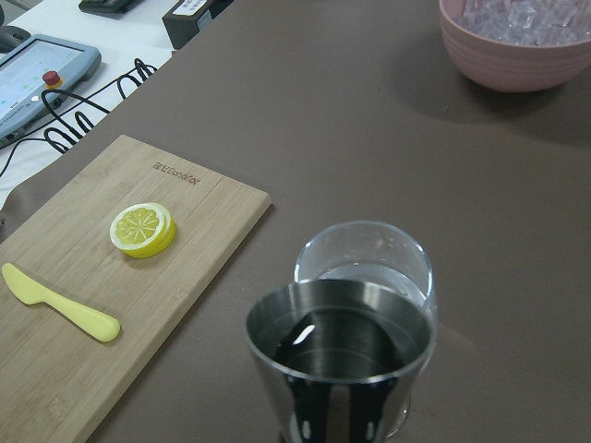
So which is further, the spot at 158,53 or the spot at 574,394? Between the spot at 158,53 and the spot at 574,394, the greater distance from the camera belongs to the spot at 158,53.
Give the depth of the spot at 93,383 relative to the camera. The spot at 93,383 appears at a camera distance of 37 centimeters.
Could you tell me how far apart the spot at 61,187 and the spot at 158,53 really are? The Euclidean distance from the spot at 61,187 to the spot at 158,53 measures 48 centimeters.
